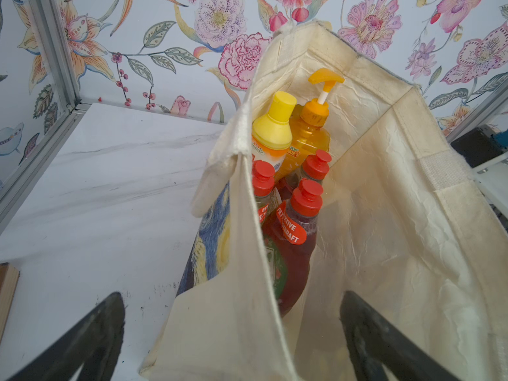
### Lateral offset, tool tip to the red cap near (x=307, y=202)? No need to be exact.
Roughly 3 inches right.

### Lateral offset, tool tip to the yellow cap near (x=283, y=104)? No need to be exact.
Roughly 2 inches right.

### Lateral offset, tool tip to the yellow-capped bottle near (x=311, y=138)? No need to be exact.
Roughly 4 inches right.

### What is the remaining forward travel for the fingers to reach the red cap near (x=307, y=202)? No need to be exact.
Approximately 5 inches.

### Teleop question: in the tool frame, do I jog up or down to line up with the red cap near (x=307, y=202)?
Move down.

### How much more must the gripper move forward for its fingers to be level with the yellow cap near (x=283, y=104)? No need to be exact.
Something like 8 inches.

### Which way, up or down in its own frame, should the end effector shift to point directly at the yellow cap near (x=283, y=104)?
The gripper should go up.

